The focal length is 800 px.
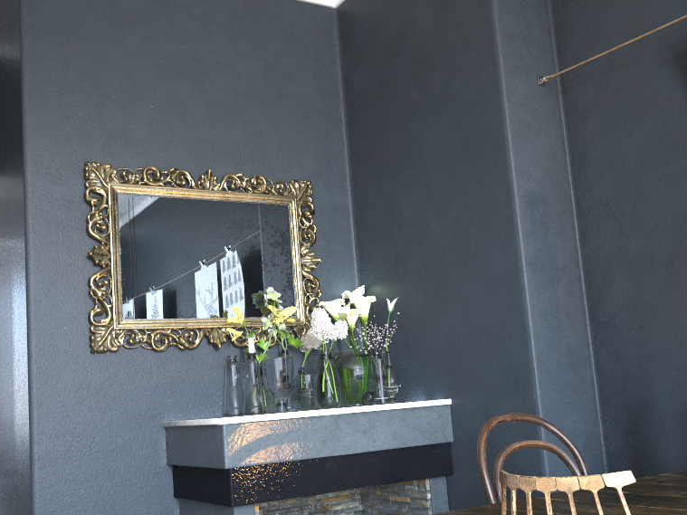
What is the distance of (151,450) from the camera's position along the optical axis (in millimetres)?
3171

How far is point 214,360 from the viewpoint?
3384 mm

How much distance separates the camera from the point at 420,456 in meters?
3.13

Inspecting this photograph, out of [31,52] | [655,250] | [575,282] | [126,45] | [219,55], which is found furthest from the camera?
[219,55]

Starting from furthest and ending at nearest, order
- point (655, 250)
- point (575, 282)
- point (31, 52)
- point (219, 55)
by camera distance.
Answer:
point (219, 55) → point (31, 52) → point (575, 282) → point (655, 250)

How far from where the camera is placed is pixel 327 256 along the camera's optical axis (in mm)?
3774

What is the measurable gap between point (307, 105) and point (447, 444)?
173 cm

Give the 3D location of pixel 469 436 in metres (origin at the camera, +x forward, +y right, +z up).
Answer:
(3.12, 0.49, -0.70)

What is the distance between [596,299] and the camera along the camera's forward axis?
2.99 metres

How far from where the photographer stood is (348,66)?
156 inches

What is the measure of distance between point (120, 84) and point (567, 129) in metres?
1.84

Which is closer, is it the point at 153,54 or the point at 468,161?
the point at 468,161

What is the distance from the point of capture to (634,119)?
2.87m

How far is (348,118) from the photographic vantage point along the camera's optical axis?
13.0 feet

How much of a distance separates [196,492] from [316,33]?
89.2 inches

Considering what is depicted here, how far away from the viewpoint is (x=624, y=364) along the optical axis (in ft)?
9.40

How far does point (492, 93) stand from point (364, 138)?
89 cm

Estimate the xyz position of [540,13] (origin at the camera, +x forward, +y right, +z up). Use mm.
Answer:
(3206, 777, 962)

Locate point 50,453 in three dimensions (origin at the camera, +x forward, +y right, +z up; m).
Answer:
(2.97, -1.10, -0.73)

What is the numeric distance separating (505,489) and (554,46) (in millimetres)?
2263

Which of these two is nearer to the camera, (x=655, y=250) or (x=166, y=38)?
(x=655, y=250)

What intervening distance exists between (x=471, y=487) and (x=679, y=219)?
1.26 metres

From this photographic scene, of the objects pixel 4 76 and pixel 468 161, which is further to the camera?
pixel 4 76
